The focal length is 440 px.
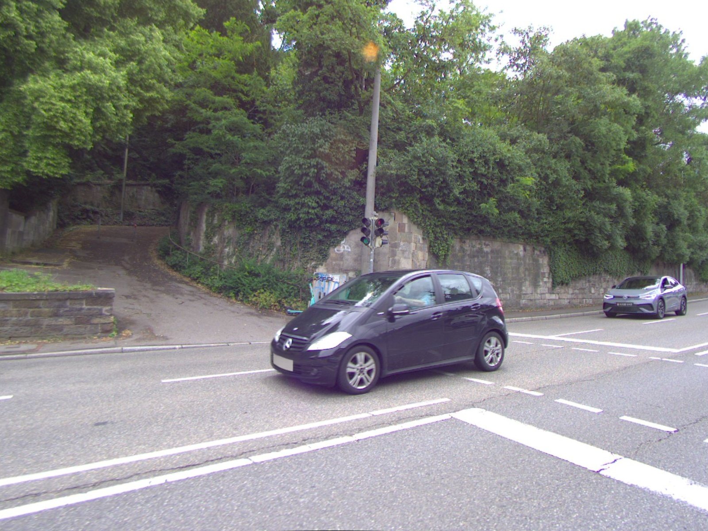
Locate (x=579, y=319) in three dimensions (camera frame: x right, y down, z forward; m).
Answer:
(7.53, 1.73, 14.94)

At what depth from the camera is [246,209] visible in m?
16.2

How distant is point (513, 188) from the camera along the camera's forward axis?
642 inches

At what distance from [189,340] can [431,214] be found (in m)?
9.51

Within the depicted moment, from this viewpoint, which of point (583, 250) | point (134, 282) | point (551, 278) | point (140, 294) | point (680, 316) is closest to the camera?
point (140, 294)

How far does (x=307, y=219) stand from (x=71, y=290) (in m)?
7.75

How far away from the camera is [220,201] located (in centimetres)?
1703

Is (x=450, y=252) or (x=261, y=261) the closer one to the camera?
(x=261, y=261)

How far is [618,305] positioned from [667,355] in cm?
1129

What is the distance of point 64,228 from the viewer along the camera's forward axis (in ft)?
71.7

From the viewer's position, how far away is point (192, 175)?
19.9 m

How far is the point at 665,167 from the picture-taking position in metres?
28.2

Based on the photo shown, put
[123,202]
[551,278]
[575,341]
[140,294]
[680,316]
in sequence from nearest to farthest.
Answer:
[575,341]
[140,294]
[680,316]
[551,278]
[123,202]

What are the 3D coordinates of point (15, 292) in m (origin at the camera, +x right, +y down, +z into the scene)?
(-7.06, 0.55, 8.78)

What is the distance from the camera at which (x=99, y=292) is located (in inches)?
376

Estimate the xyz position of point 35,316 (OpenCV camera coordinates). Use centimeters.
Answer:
(-677, 104, 898)

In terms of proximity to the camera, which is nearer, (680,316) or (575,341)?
(575,341)

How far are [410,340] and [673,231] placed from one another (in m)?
29.8

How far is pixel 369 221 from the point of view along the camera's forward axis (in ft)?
45.0

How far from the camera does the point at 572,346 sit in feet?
28.9

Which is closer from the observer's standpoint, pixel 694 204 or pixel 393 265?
pixel 393 265

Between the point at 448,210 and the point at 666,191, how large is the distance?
20.1m

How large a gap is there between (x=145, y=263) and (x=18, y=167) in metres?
6.11
